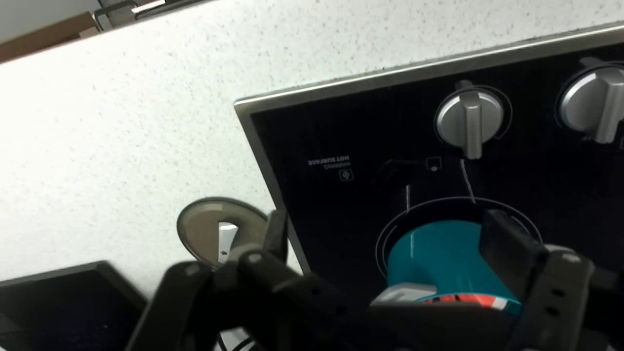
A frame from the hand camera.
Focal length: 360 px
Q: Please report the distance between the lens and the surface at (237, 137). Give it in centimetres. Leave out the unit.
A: 29.5
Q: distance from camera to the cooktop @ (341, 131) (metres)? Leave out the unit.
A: 0.271
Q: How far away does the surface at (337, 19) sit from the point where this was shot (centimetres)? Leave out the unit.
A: 22.8
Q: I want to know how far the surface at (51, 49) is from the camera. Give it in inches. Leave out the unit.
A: 10.9
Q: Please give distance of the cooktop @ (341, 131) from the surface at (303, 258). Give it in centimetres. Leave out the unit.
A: 15.5
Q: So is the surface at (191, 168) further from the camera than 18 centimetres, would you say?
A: Yes.
